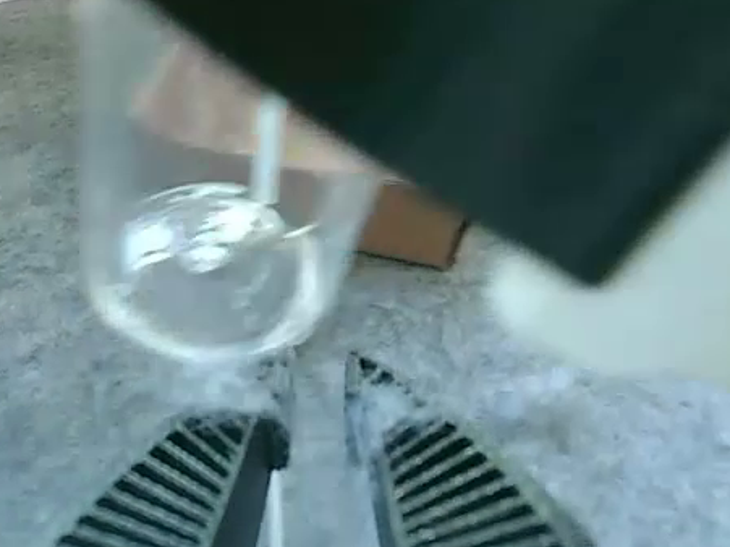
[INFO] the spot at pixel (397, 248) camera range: 30 cm.
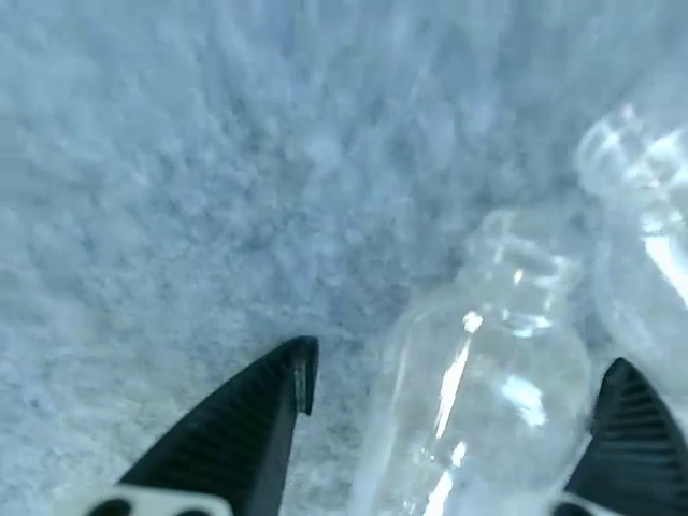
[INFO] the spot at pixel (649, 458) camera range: 9 cm.
